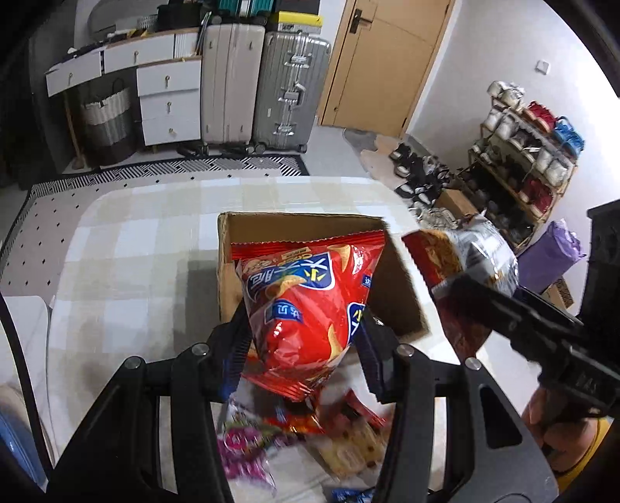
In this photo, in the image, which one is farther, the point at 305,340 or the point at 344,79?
the point at 344,79

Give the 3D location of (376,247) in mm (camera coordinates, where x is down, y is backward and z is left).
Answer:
(2, -106, -33)

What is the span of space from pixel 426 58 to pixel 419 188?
4.523 feet

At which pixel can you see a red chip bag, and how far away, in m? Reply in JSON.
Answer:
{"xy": [306, 310], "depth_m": 0.080}

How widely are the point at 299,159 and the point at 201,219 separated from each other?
1.15 metres

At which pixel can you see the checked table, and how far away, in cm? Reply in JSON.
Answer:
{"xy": [128, 248], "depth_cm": 31.4}

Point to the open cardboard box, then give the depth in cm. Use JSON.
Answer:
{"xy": [395, 286], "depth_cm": 26.4}

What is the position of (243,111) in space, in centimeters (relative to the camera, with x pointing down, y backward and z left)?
(-71.9, -113.5, 32.7)

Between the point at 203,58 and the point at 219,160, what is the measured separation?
60.4cm

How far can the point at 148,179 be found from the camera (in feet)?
3.46

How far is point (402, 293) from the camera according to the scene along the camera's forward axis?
0.822 ft

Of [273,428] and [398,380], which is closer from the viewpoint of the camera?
[398,380]

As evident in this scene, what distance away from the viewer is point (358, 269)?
0.10m

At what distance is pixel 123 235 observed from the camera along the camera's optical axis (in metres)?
0.33

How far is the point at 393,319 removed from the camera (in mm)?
263

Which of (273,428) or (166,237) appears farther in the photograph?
(166,237)

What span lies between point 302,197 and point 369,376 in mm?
413

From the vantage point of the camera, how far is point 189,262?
326mm

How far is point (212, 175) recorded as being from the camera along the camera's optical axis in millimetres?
1159

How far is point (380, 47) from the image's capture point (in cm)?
135.6
